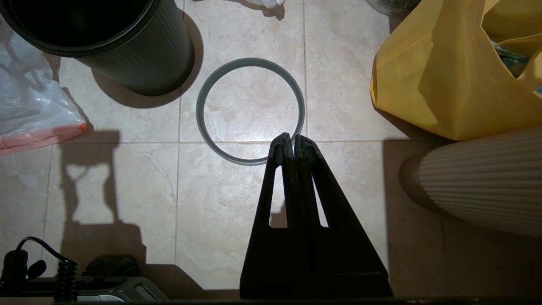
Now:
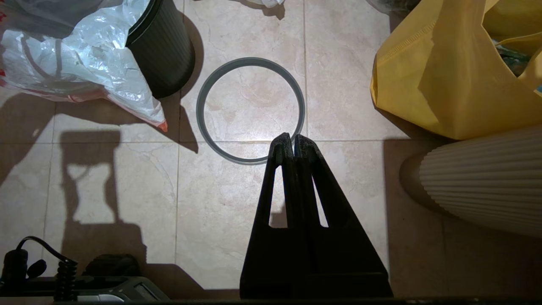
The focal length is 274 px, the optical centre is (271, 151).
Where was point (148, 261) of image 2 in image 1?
[148, 261]
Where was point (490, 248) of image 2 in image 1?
[489, 248]
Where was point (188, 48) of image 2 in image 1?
[188, 47]
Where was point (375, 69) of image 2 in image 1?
[374, 70]
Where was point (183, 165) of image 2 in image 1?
[183, 166]
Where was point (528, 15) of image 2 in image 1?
[527, 16]
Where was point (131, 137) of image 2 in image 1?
[131, 138]
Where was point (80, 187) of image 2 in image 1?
[79, 188]
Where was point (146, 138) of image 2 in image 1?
[146, 138]
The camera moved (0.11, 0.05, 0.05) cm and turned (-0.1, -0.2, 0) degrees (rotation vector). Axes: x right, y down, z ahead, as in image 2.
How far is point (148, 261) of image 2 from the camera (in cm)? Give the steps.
Match in image 1: (148, 261)
Lens distortion: small
Corrected for the turn = (148, 261) rotated by (0.1, 0.2, 0) degrees = (149, 260)
Disparity in x = 149 - 148 = 1 px, too small to triangulate
Depth ≈ 61.6 cm
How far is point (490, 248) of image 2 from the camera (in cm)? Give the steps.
Match in image 1: (489, 248)
Lens distortion: small
Corrected for the turn = (489, 248) rotated by (0.1, 0.2, 0) degrees = (490, 248)
Disparity in x = 490 - 490 = 0 px, too small to triangulate
Depth ≈ 61.4 cm
